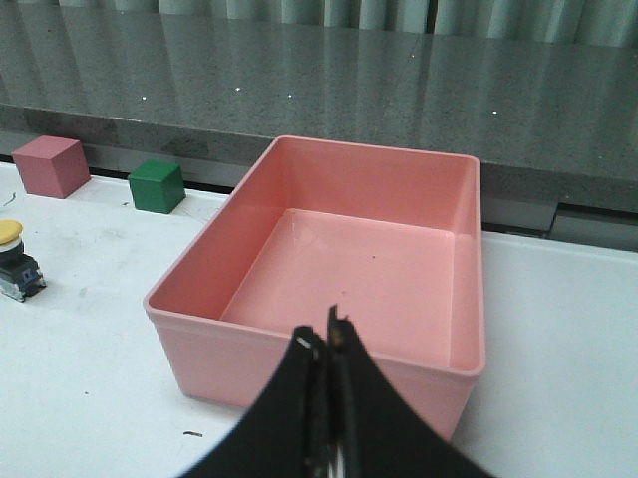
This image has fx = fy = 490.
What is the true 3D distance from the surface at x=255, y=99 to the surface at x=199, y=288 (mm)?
381 millimeters
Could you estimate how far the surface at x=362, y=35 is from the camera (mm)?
Maybe 1047 millimeters.
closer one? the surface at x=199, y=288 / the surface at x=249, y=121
The surface at x=199, y=288, I think.
